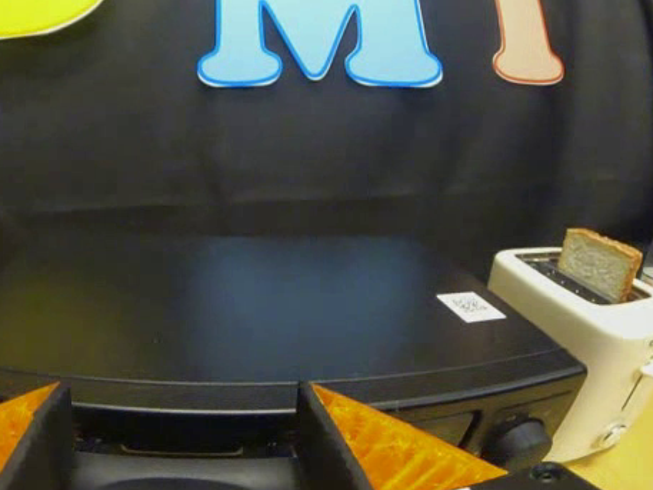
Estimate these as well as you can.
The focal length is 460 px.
pixel of the knob:
column 517, row 439
point column 177, row 423 z distance from camera:
0.15 meters
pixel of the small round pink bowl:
Not found
